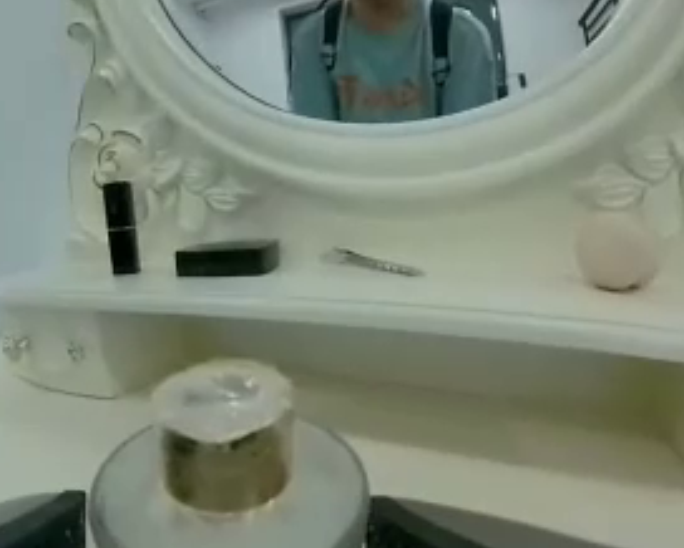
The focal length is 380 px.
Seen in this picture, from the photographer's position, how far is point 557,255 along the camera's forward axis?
1.023ft

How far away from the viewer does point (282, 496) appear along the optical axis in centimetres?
7.0

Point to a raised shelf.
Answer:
(458, 325)

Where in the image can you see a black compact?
[230,260]

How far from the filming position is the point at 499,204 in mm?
313

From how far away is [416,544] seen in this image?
0.07m

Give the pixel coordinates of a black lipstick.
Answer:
[124,235]

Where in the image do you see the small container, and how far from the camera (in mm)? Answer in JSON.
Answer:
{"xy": [230, 526], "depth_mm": 62}

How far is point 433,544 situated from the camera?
6.3cm

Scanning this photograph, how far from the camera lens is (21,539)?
0.140ft
